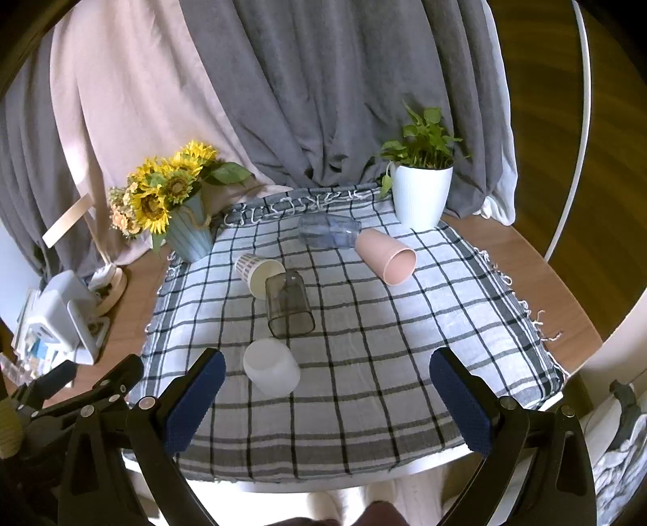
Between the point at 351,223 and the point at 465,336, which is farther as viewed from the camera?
the point at 351,223

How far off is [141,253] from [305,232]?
22.17 inches

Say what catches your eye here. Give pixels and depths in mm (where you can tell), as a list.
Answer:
- patterned paper cup (259, 272): 393 mm
- smoky clear tumbler (288, 304)
- matt white plastic cup (272, 366): 271 mm

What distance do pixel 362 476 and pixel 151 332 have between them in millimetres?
448

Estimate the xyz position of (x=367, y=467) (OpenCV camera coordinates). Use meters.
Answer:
(0.047, 0.218, 0.224)

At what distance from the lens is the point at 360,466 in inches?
8.84

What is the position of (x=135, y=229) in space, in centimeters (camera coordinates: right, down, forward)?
(-37.1, -9.5, 37.1)

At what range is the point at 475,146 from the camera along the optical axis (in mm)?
414

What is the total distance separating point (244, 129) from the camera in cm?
53.3

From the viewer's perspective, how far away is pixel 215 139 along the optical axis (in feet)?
1.580

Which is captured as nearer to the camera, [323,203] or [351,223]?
[351,223]

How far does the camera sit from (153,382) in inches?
12.59

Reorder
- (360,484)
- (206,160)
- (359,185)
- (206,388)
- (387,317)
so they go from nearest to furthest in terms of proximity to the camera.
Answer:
(206,388) → (360,484) → (387,317) → (206,160) → (359,185)

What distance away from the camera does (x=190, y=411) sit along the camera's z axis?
71 mm

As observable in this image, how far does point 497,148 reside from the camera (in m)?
0.411

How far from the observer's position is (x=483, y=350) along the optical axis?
30.1 centimetres

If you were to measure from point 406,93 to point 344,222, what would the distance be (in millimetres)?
338

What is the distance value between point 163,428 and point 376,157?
0.674 metres
